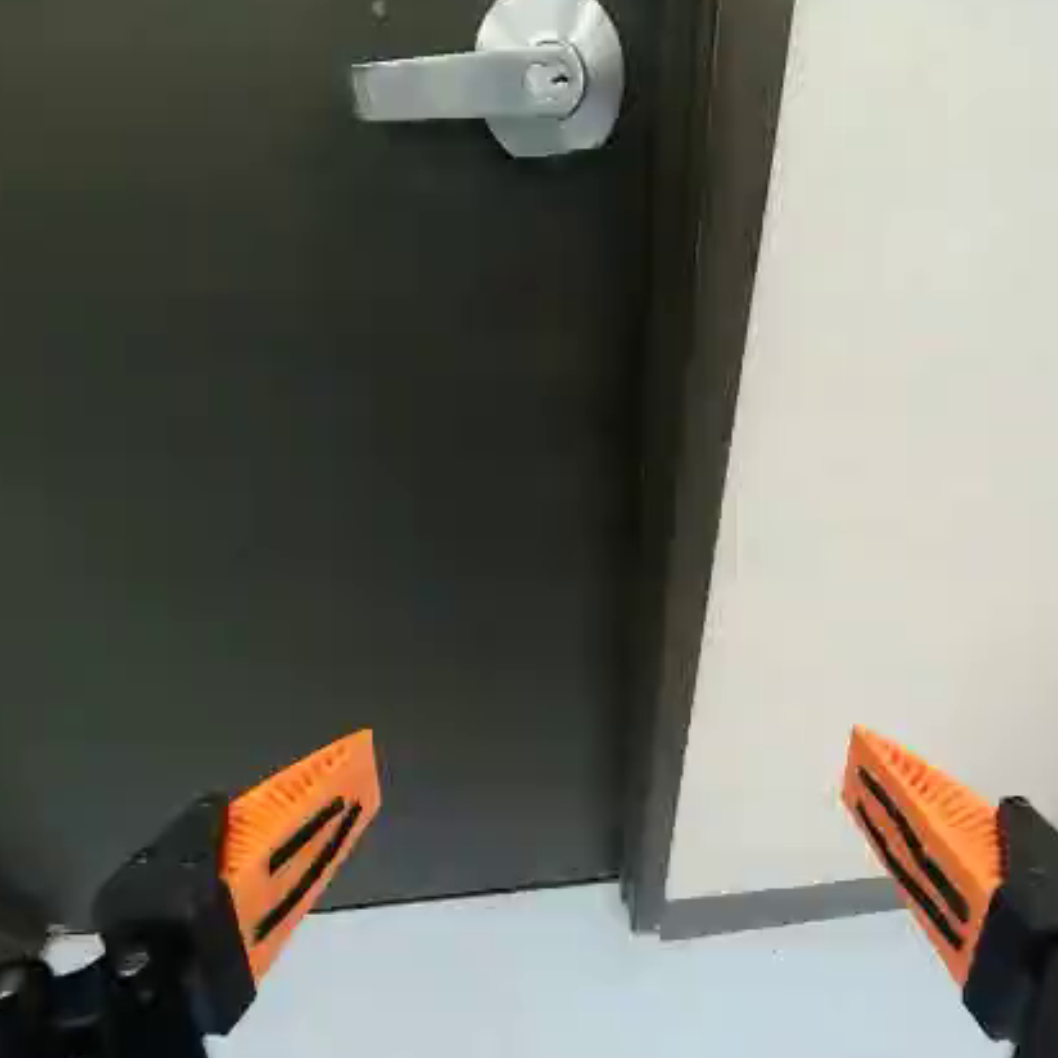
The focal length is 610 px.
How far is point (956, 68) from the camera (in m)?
0.311
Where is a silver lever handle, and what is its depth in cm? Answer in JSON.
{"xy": [463, 86], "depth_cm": 30.1}
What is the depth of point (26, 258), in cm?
39.0
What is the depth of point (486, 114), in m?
0.310
